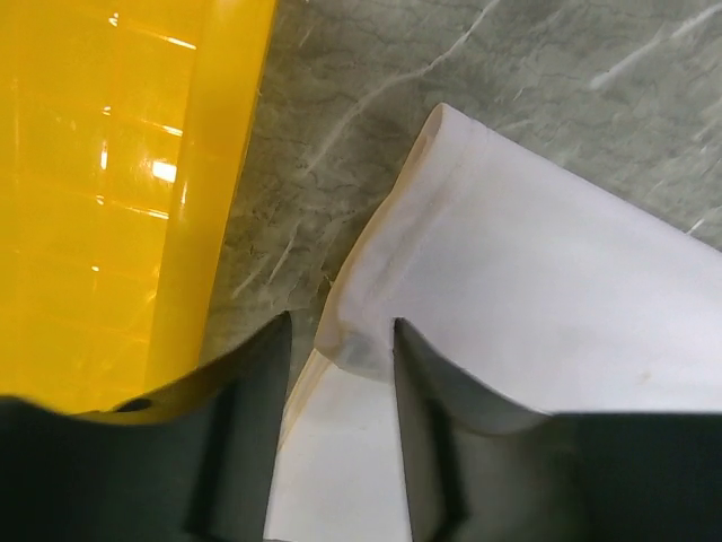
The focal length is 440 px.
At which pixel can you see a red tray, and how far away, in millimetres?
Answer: not visible
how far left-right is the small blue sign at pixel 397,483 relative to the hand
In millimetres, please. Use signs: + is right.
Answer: not in this picture
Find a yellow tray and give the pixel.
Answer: 114,169
